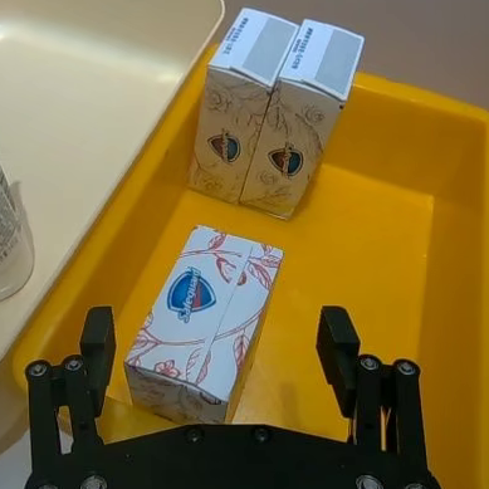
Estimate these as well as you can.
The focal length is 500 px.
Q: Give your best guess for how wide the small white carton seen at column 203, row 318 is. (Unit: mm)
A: Somewhere near 35 mm.
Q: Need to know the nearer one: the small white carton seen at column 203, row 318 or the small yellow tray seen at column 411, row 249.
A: Going with the small white carton.
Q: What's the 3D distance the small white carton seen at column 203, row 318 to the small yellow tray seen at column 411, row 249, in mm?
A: Straight line: 200 mm.
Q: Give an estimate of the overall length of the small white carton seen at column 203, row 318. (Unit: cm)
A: 6.9 cm, roughly.
